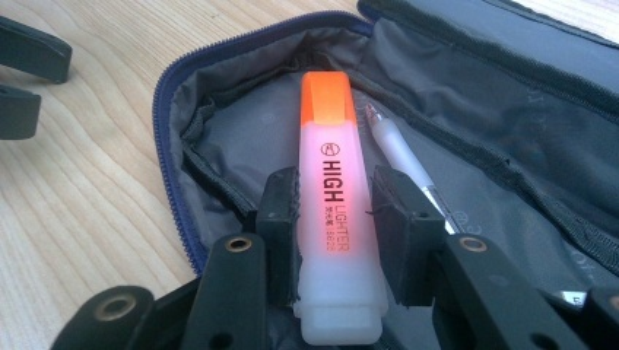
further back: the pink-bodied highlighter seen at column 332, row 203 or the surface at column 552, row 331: the pink-bodied highlighter seen at column 332, row 203
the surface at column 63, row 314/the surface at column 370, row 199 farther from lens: the surface at column 63, row 314
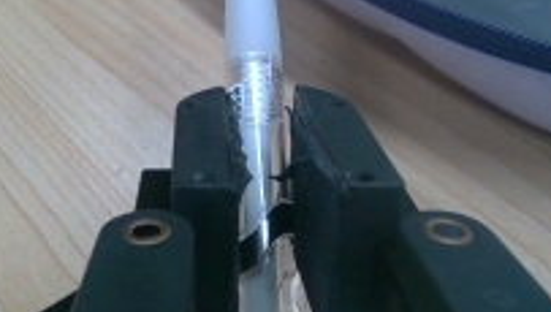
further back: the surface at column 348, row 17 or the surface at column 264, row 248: the surface at column 348, row 17
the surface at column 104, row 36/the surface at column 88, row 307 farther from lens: the surface at column 104, row 36
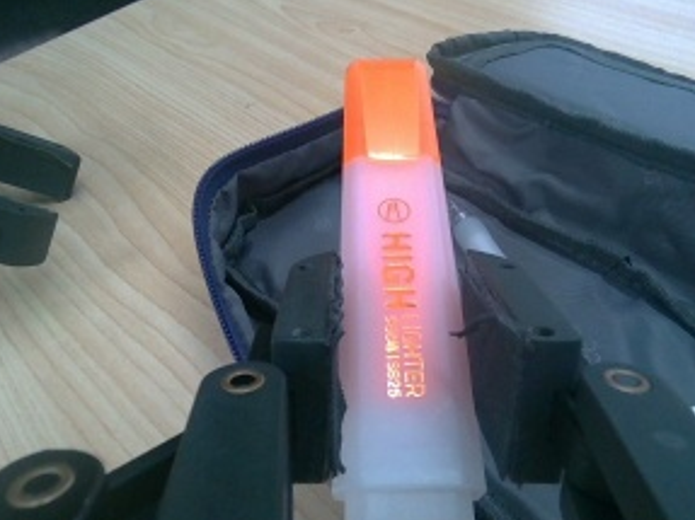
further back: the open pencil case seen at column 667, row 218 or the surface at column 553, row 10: the surface at column 553, row 10
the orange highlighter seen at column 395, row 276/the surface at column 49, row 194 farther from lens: the surface at column 49, row 194
